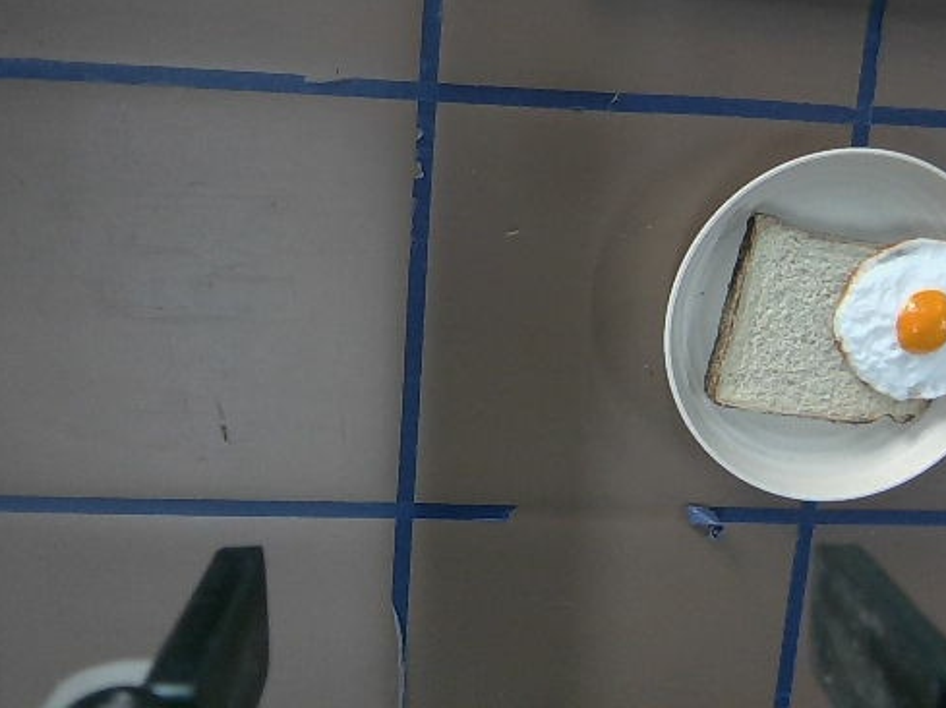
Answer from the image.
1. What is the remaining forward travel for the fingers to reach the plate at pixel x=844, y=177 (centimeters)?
Approximately 33.5 cm
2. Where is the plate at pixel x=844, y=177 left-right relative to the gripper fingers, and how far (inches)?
Right: 7.6 in
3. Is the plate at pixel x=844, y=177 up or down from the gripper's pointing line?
Up
